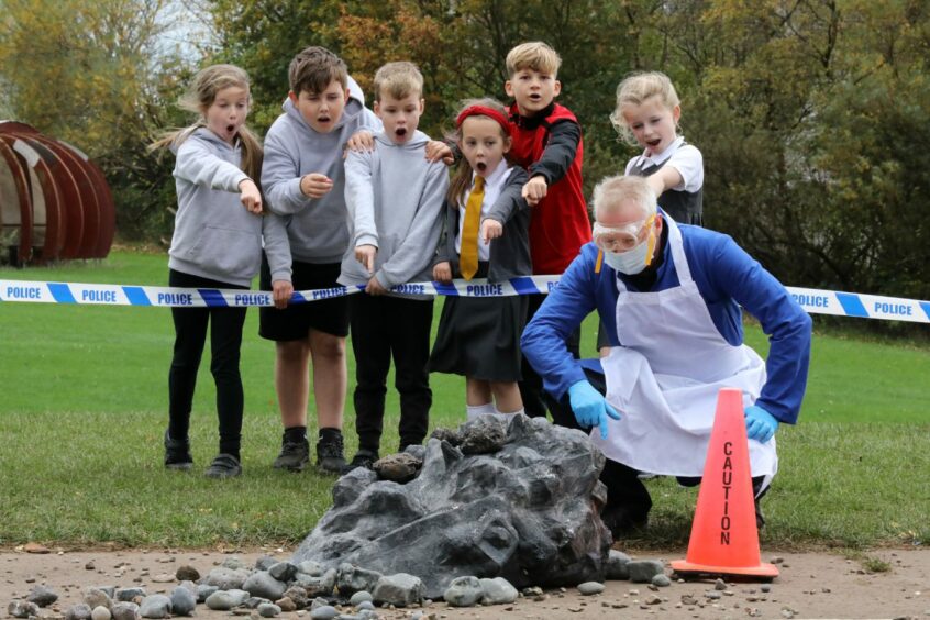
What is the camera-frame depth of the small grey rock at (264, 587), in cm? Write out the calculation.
Opposite edges: (249, 576), (280, 598)
True span parallel to the image plane ≈ 14.3 cm
Span in pixels = √((280 - 249)² + (598 - 576)²) = 38 px
Focal length ≈ 1430 px
Distance from the camera = focal length · true span / span in pixels = 1430 · 14.3 / 38 = 538.1 cm
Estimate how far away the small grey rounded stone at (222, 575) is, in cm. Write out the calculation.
Opposite edges: (202, 577), (247, 577)
True span parallel to the image plane ≈ 16.9 cm
Span in pixels = 247 - 202 = 45 px
Distance from the camera = focal length · true span / span in pixels = 1430 · 16.9 / 45 = 537.0 cm
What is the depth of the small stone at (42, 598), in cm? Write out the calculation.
Opposite edges: (30, 590), (54, 602)
True span parallel to the image plane ≈ 9.7 cm
Span in pixels = √((54 - 30)² + (602 - 590)²) = 27 px
Distance from the camera = focal length · true span / span in pixels = 1430 · 9.7 / 27 = 513.7 cm
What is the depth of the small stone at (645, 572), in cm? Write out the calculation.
Opposite edges: (626, 571), (665, 571)
True span parallel to the image plane ≈ 15.4 cm
Span in pixels = 665 - 626 = 39 px
Distance from the camera = focal length · true span / span in pixels = 1430 · 15.4 / 39 = 564.7 cm
